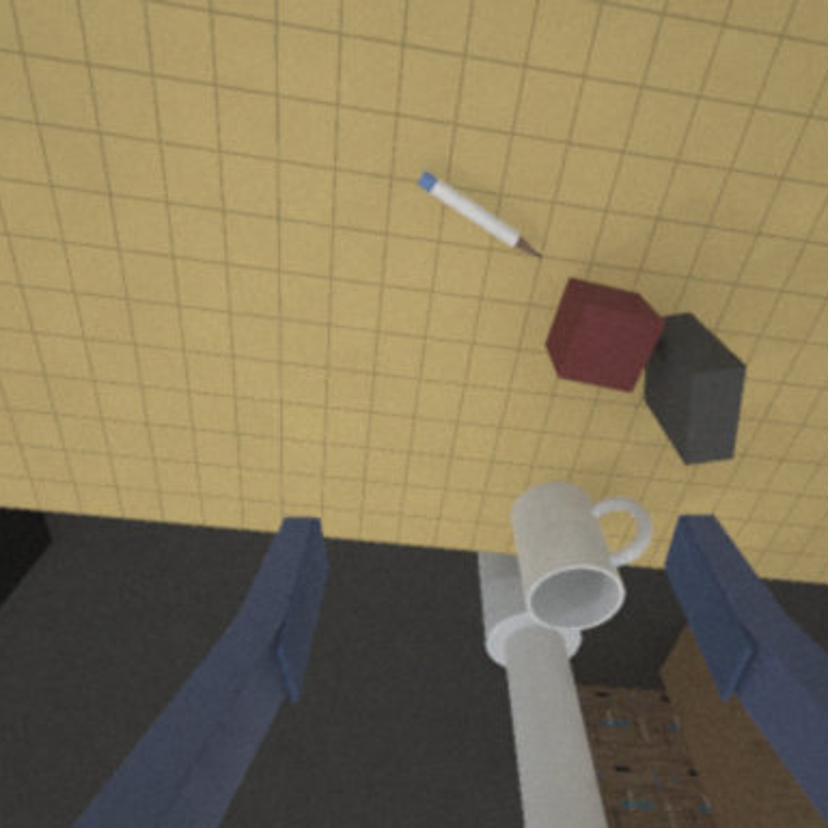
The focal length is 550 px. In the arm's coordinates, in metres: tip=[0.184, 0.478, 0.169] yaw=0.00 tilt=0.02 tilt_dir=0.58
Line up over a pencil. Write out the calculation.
Pencil: pixel (475, 212)
Where the gripper would land: (454, 225)
Offset right in the image ≈ 0.011 m
Offset up in the image ≈ 0.009 m
Image right, in the arm's axes = (cos(yaw), sin(yaw)) = (cos(0.00), sin(0.00)) = (1.000, 0.000)
Image up, in the arm's axes = (-sin(yaw), cos(yaw)) = (0.000, 1.000)
Move = offset right * image right + offset up * image up = 0.011 * (1.000, 0.000) + 0.009 * (0.000, 1.000) = (0.011, 0.009) m
Target = tip + move = (0.184, 0.478) + (0.011, 0.009) = (0.195, 0.487) m
Length of the move = sqrt(0.011^2 + 0.009^2) = 0.014 m
Already lined up (within 0.02 m)? 0.014 < 0.02, so yes
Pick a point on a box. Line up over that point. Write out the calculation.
Box: pixel (695, 391)
Where the gripper would land: (454, 225)
Offset right in the image ≈ 0.131 m
Offset up in the image ≈ -0.073 m
Image right, in the arm's axes = (cos(yaw), sin(yaw)) = (cos(0.00), sin(0.00)) = (1.000, 0.000)
Image up, in the arm's axes = (-sin(yaw), cos(yaw)) = (0.000, 1.000)
Move = offset right * image right + offset up * image up = 0.131 * (1.000, 0.000) + (-0.073) * (0.000, 1.000) = (0.131, -0.073) m
Target = tip + move = (0.184, 0.478) + (0.131, -0.073) = (0.315, 0.405) m
Length of the move = sqrt(0.131^2 + (-0.073)^2) = 0.150 m
Already lined up (within 0.02 m)? 0.150 >= 0.02, so no
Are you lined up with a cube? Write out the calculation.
Cube: pixel (602, 335)
Where the gripper would land: (454, 225)
Offset right in the image ≈ 0.085 m
Offset up in the image ≈ -0.052 m
Image right, in the arm's axes = (cos(yaw), sin(yaw)) = (cos(0.00), sin(0.00)) = (1.000, 0.000)
Image up, in the arm's axes = (-sin(yaw), cos(yaw)) = (0.000, 1.000)
Move = offset right * image right + offset up * image up = 0.085 * (1.000, 0.000) + (-0.052) * (0.000, 1.000) = (0.085, -0.052) m
Target = tip + move = (0.184, 0.478) + (0.085, -0.052) = (0.269, 0.426) m
Length of the move = sqrt(0.085^2 + (-0.052)^2) = 0.100 m
Lined up (within 0.02 m)? 0.100 >= 0.02, so no
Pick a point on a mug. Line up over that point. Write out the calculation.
Mug: pixel (572, 542)
Where the gripper would land: (454, 225)
Offset right in the image ≈ 0.080 m
Offset up in the image ≈ -0.202 m
Image right, in the arm's axes = (cos(yaw), sin(yaw)) = (cos(0.00), sin(0.00)) = (1.000, 0.000)
Image up, in the arm's axes = (-sin(yaw), cos(yaw)) = (0.000, 1.000)
Move = offset right * image right + offset up * image up = 0.080 * (1.000, 0.000) + (-0.202) * (0.000, 1.000) = (0.080, -0.202) m
Target = tip + move = (0.184, 0.478) + (0.080, -0.202) = (0.264, 0.276) m
Length of the move = sqrt(0.080^2 + (-0.202)^2) = 0.217 m
Already lined up (within 0.02 m)? 0.217 >= 0.02, so no
